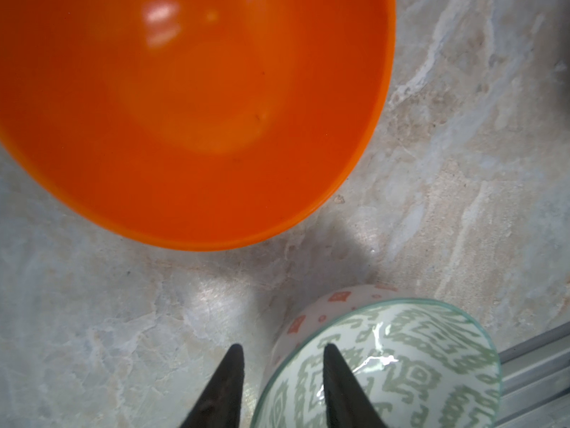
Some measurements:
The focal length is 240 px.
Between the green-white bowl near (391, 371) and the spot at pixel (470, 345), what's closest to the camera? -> Should be the spot at pixel (470, 345).
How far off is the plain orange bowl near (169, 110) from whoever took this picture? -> Roughly 107 mm from the viewpoint.
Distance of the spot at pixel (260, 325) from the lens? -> 146 mm from the camera.
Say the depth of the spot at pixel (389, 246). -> The camera is 151 mm from the spot at pixel (389, 246).
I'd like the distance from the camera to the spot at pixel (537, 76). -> The depth is 145 mm.
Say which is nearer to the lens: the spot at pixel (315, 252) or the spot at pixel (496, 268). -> Pretty sure it's the spot at pixel (315, 252).
